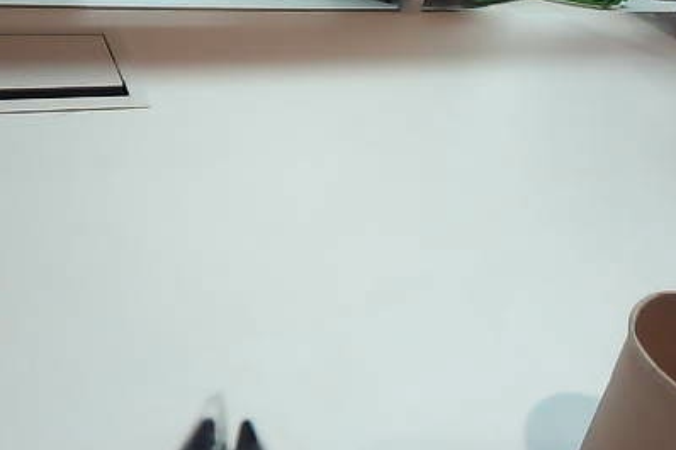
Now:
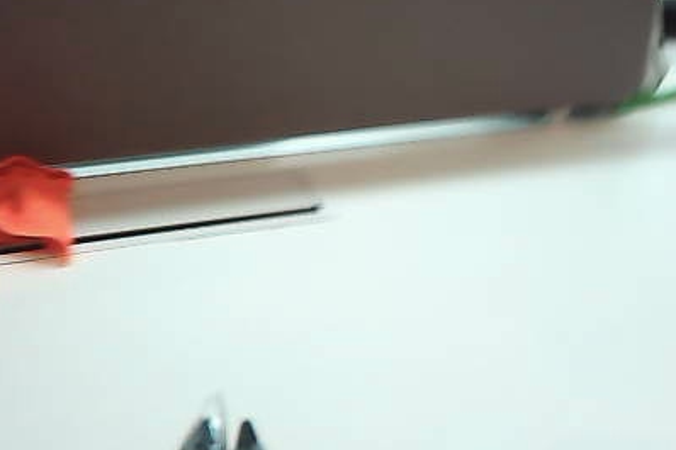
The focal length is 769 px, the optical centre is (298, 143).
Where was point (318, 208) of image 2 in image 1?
[122, 88]
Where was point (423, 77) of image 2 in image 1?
out of view
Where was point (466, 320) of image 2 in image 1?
[282, 263]
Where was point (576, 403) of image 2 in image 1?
[396, 387]
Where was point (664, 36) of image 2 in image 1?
out of view
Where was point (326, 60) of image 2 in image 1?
out of view
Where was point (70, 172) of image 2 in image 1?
out of view
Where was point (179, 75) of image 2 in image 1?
out of view
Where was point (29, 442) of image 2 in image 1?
out of view
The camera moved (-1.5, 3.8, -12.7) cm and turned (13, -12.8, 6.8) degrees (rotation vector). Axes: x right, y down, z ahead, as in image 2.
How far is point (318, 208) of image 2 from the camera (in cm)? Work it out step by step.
Match in image 1: (122, 88)
Lens distortion: small
With the camera's turn undone = (122, 88) rotated by (-13, 12.8, -6.8) degrees = (301, 274)
Shift in y = 274 - 208 = 66 px
Pixels from centre = 274 - 143 = 131 px
Depth = (focal length * move down - pixels from centre * move ahead) / shift = (769 * 3.8 - 131 * (-12.7)) / 66 = (2922.2 - (-1663.7)) / 66 = 4585.9 / 66 = 69.5 cm
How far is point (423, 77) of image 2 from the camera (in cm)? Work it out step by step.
Match in image 1: out of view, so can't triangulate
Estimated depth ≈ 80.1 cm
